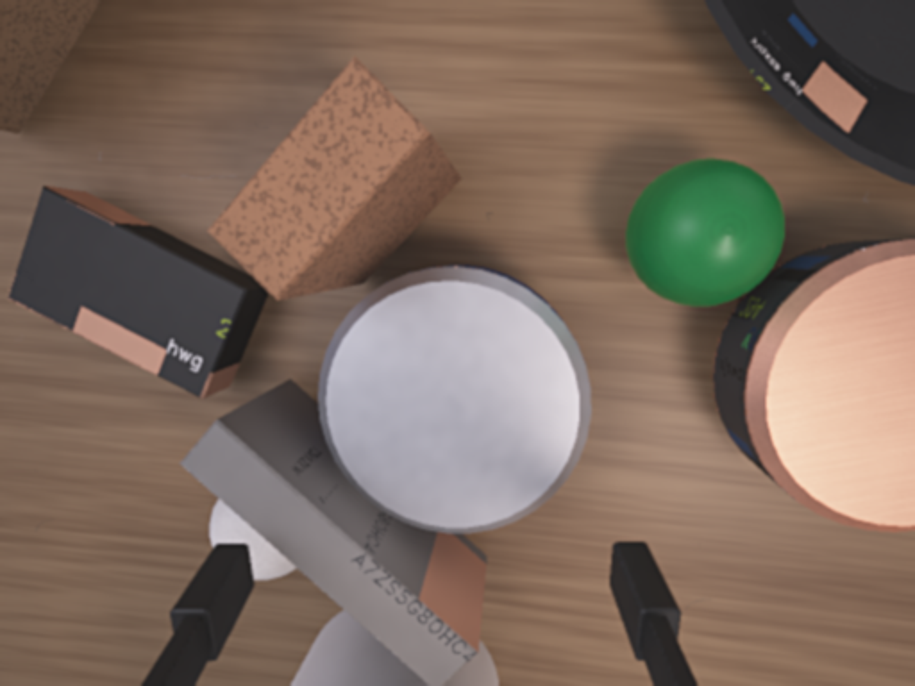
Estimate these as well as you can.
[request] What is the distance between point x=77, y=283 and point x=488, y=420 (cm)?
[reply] 15 cm
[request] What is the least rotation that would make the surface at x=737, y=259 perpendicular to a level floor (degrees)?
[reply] 67 degrees
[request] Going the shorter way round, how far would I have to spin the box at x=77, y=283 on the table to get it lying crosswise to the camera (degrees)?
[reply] 26 degrees
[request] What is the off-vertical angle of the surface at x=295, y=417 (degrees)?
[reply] 0 degrees
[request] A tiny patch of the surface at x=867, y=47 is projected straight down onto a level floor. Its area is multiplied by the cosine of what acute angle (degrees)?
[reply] 0 degrees
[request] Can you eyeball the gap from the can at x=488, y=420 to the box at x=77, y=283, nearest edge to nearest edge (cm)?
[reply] 4 cm
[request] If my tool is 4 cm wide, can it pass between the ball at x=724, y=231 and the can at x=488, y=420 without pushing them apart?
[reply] no
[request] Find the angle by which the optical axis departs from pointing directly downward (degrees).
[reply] 11 degrees
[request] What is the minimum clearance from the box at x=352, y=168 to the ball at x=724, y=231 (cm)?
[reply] 5 cm
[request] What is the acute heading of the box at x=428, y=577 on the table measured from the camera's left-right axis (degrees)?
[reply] 42 degrees
